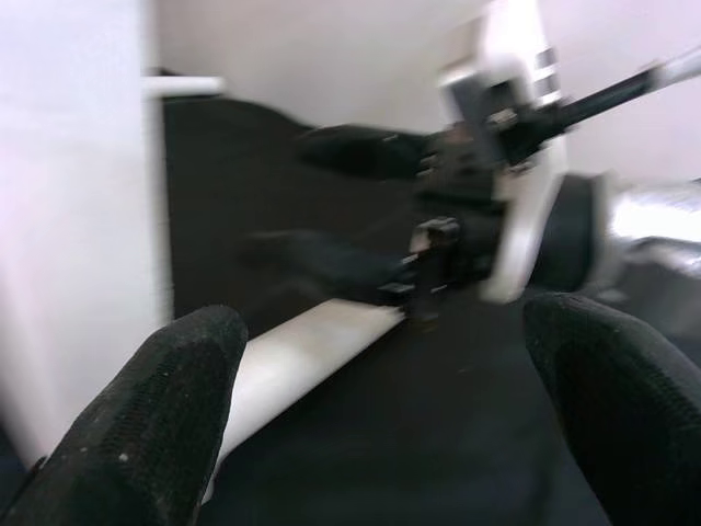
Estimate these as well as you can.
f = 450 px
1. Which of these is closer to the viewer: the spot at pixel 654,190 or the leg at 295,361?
The spot at pixel 654,190
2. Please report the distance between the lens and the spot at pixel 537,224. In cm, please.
18.1 cm
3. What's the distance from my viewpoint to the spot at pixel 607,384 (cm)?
7.2 cm
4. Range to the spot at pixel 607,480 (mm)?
73 mm
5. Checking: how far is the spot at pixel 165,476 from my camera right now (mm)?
63 mm
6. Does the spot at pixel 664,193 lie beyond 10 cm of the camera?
Yes
